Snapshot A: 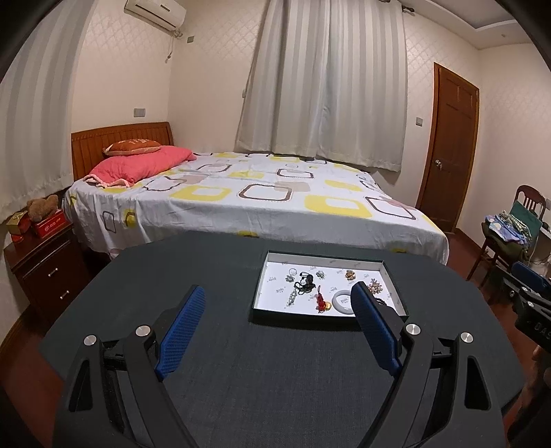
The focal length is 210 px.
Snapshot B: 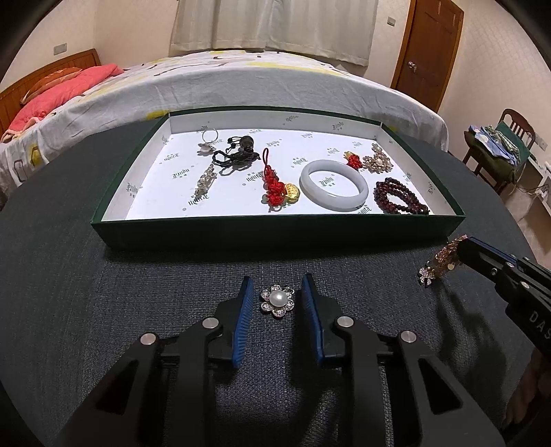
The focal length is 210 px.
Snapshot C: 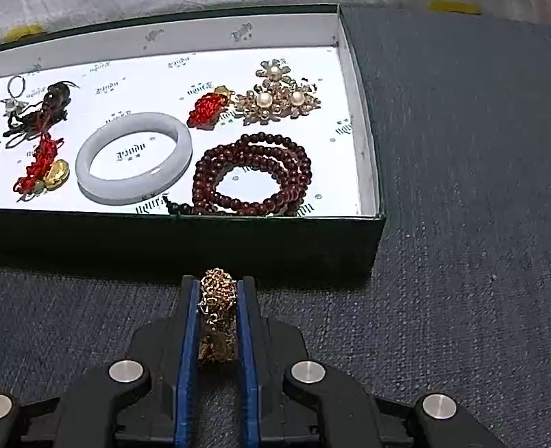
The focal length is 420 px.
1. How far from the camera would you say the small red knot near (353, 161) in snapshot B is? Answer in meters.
about 0.224 meters
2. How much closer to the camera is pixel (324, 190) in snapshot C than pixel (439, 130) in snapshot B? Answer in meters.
0.257 meters
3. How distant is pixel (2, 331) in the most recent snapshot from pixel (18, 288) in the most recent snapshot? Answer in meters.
about 0.024 meters
